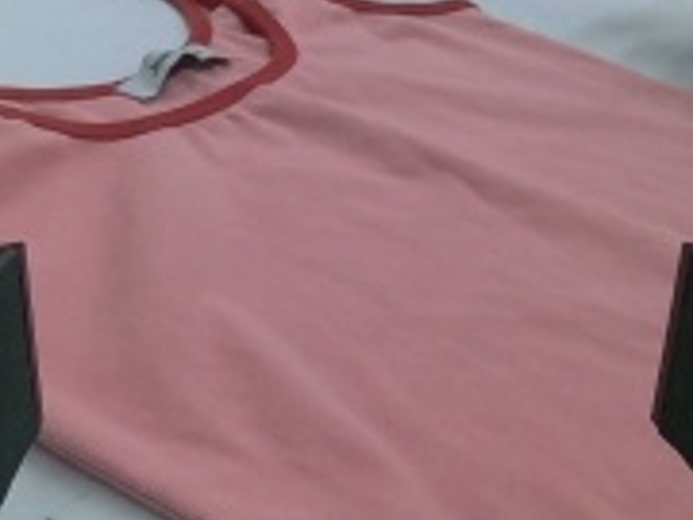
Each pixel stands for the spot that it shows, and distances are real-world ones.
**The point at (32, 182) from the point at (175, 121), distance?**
6.1 centimeters.

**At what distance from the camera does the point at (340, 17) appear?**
41.1 centimeters.

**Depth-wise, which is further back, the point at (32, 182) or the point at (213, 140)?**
The point at (213, 140).

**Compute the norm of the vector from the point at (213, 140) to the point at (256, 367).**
11.5 centimeters.

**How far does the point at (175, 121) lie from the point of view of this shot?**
28.6 centimeters.

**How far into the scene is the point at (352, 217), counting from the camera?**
25.4 centimeters.

